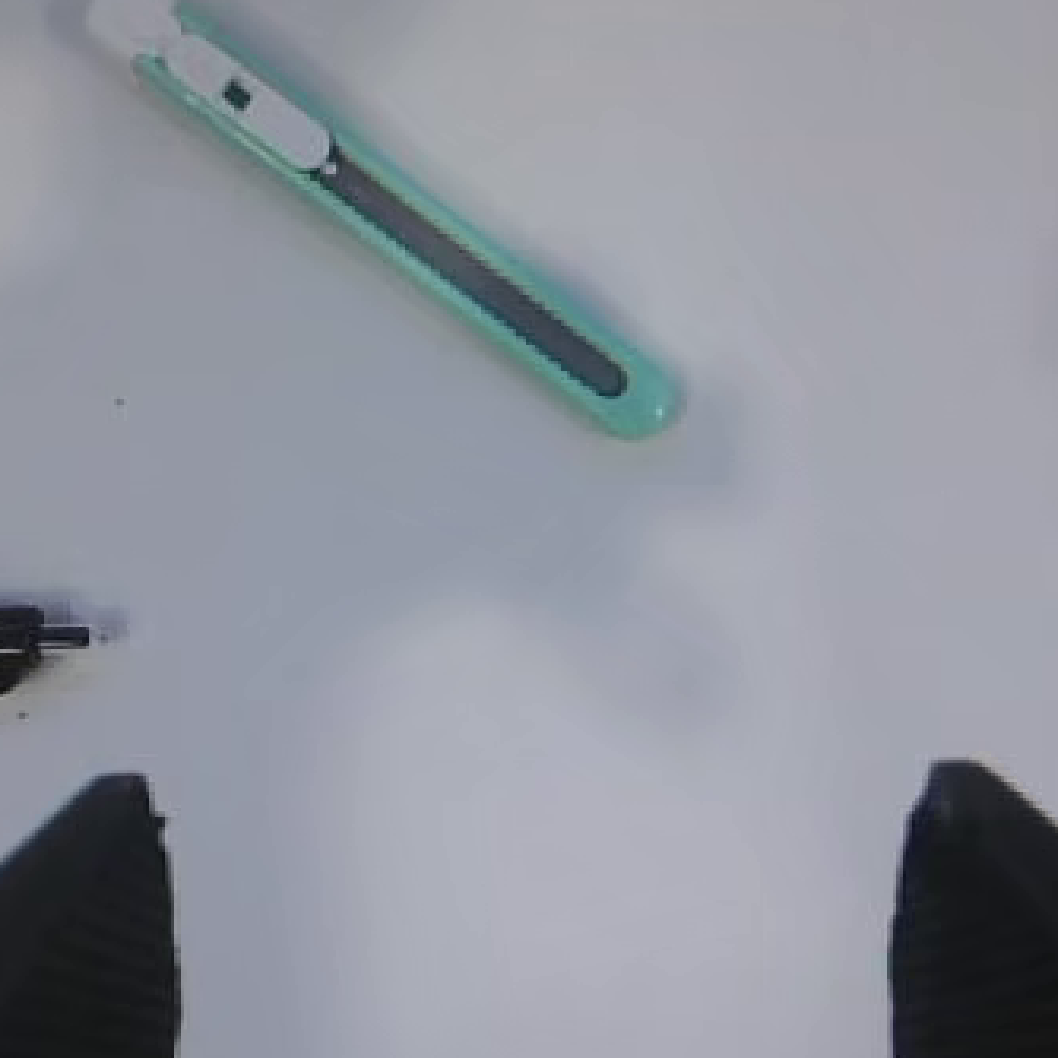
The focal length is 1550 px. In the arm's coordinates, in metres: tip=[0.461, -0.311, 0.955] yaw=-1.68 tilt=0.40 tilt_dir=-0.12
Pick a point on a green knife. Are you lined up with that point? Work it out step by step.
Green knife: pixel (388, 207)
Going straight down, the gripper lands at: (505, 600)
Error right in the picture ≈ -0.021 m
Error up in the picture ≈ 0.072 m
Picture right, in the arm's axes = (cos(yaw), sin(yaw)) = (cos(-1.68), sin(-1.68)) = (-0.109, -0.994)
Picture up, in the arm's axes = (-sin(yaw), cos(yaw)) = (0.994, -0.109)
Move = error right × picture right + error up × picture up = -0.021 × (-0.109, -0.994) + 0.072 × (0.994, -0.109) = (0.074, 0.013) m
Target = tip + move = (0.461, -0.311) + (0.074, 0.013) = (0.535, -0.298) m
Length of the move = √(0.074² + 0.013²) = 0.075 m
Lined up (within 0.02 m)? 0.075 ≥ 0.02, so no
